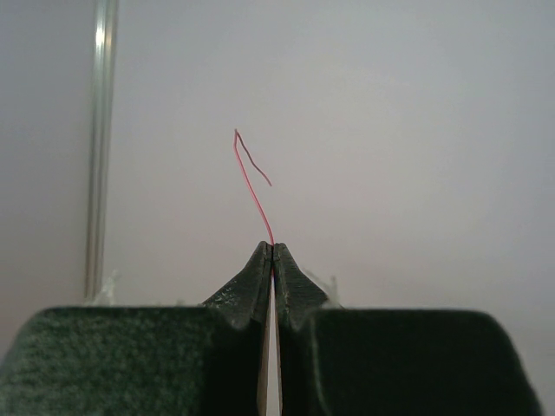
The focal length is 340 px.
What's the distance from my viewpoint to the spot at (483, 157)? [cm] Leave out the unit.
50.7
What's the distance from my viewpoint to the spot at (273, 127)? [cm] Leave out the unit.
65.3
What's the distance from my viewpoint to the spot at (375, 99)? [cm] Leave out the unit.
56.3
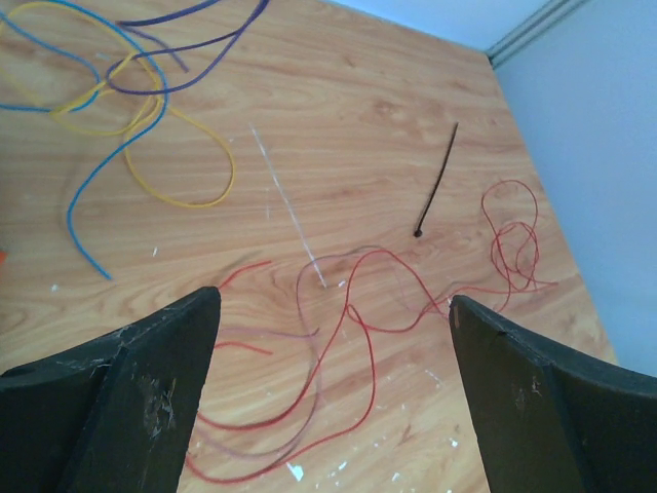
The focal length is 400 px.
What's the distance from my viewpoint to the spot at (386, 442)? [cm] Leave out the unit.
34.8
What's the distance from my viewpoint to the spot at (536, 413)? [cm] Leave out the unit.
8.4
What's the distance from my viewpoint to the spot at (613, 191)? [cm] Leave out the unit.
71.0
